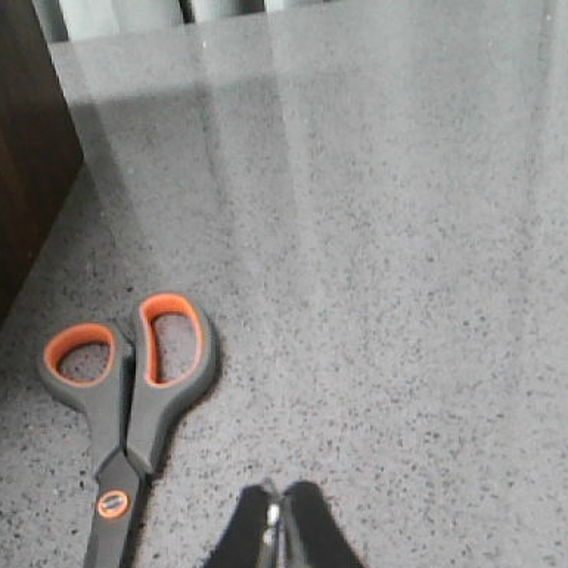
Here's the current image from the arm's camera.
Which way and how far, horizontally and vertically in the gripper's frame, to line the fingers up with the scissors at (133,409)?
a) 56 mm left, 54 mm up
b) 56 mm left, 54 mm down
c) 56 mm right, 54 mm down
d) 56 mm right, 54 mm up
b)
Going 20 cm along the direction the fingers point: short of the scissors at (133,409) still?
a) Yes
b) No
b)
